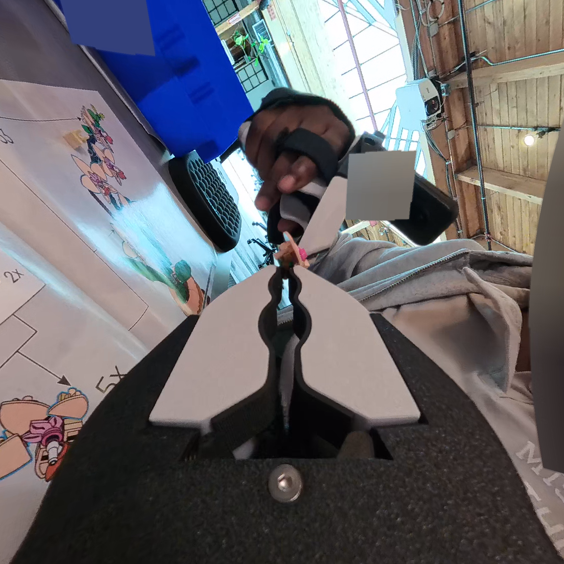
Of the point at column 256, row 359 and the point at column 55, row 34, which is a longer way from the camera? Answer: The point at column 55, row 34.
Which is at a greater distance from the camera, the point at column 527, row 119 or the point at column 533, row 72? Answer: The point at column 527, row 119.
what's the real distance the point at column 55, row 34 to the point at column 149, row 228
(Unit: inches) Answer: 6.7 inches.
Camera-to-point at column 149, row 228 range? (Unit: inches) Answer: 8.5 inches.
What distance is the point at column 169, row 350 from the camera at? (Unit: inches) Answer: 3.3 inches.
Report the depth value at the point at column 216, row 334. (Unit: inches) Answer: 3.4 inches.
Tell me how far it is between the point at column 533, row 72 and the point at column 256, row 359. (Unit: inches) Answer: 149.8 inches.
